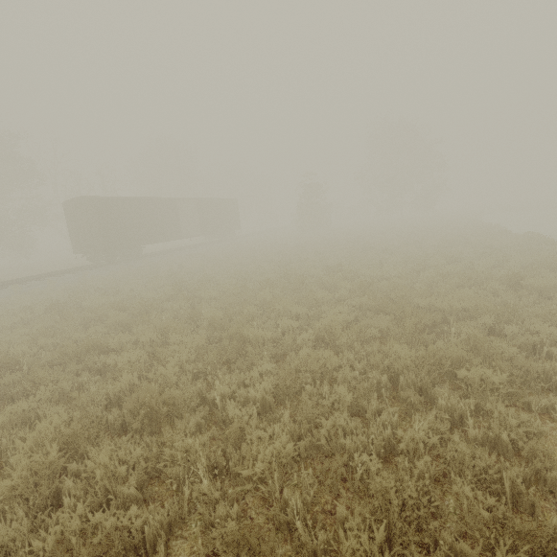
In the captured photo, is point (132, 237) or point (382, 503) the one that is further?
point (132, 237)

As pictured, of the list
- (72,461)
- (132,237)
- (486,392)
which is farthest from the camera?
(132,237)

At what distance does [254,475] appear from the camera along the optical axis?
3238 millimetres

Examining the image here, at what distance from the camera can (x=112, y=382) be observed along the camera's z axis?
5.55 meters

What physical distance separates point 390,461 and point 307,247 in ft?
64.7

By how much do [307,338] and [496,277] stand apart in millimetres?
6840

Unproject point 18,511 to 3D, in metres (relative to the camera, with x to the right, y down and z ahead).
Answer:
(-2.60, 2.33, 3.14)

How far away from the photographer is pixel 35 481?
346 centimetres

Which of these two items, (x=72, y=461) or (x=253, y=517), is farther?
(x=72, y=461)

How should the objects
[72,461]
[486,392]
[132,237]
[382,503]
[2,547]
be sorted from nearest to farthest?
[382,503] < [2,547] < [72,461] < [486,392] < [132,237]

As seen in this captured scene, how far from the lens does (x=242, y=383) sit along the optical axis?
5252 millimetres

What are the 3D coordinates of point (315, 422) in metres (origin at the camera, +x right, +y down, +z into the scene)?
(0.54, 2.06, 4.47)

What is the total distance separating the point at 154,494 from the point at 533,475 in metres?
4.02

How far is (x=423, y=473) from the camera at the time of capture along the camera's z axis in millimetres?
3211

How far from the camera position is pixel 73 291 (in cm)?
1395

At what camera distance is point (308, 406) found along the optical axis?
436 centimetres

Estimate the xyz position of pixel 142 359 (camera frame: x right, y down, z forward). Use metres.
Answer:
(-2.79, 1.66, 6.34)

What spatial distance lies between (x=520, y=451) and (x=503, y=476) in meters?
1.04

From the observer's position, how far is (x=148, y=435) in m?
4.57

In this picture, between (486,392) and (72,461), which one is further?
(486,392)
